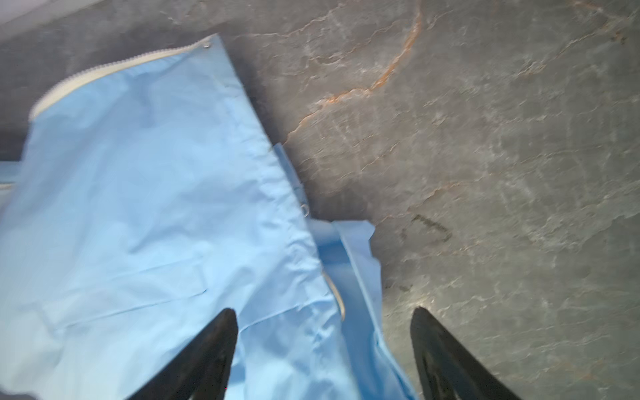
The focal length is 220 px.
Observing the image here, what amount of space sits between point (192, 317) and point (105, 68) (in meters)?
0.22

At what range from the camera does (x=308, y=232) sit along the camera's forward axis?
0.665 feet

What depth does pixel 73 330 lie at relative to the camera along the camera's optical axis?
21.2cm

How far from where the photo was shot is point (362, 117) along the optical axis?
224 millimetres

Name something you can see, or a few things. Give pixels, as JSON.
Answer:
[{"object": "small metal stud", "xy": [207, 46]}]

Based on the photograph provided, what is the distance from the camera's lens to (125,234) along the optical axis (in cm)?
19.6

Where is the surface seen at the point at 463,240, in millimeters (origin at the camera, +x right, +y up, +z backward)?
(142, -45, -226)

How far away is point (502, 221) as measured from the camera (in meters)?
0.22

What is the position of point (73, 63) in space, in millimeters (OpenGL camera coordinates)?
(-298, 144, -268)

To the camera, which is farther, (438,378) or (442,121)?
(442,121)

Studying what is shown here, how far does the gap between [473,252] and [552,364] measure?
5.42 inches

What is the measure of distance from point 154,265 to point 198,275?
39 mm

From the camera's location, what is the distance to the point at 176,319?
0.711 ft

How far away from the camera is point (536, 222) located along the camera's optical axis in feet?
0.70

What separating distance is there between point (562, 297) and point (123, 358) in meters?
0.44

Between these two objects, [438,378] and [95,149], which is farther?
[95,149]

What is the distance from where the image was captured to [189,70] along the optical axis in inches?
7.95

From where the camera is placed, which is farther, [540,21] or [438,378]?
[540,21]
